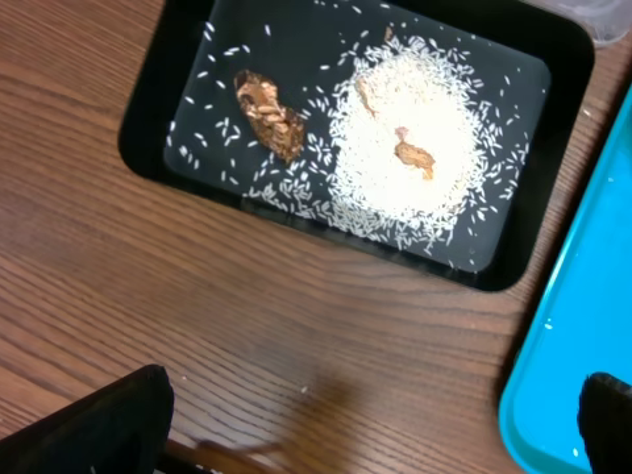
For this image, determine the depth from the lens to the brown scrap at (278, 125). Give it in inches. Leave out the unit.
10.8
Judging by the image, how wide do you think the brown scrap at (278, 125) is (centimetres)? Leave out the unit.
2.4
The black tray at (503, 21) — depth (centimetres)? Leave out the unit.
28.7
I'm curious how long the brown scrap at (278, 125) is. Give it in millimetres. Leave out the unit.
66
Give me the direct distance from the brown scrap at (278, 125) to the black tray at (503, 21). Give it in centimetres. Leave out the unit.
16.6
